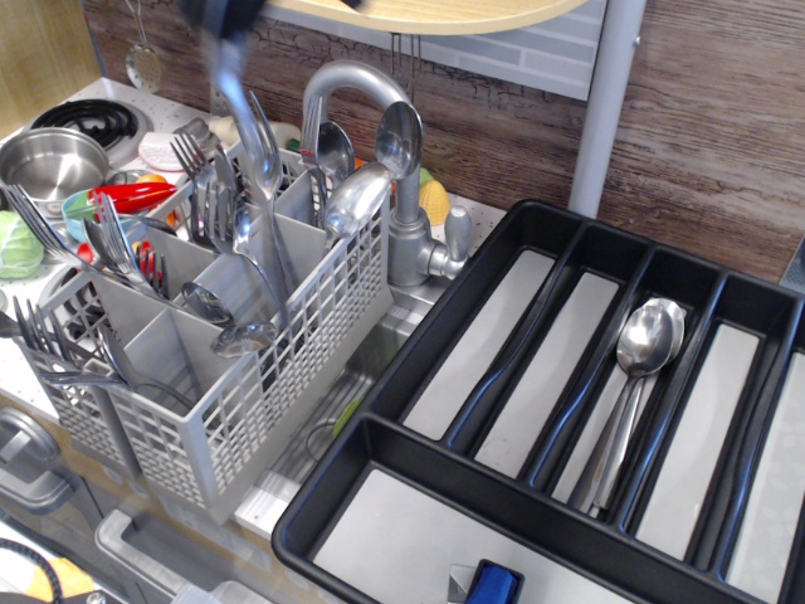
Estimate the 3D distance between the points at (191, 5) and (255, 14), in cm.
2.8
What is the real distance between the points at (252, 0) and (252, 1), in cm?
0.0
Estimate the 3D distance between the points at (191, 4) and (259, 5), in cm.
3.0
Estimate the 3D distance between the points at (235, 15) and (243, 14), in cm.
0.3
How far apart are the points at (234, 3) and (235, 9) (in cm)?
0.2
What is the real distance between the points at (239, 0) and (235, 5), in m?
0.003
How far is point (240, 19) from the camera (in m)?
0.282
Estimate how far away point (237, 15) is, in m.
0.282
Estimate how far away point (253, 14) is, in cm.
28.1
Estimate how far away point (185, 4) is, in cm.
28.5
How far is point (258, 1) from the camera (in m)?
0.277
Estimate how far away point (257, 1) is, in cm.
27.7
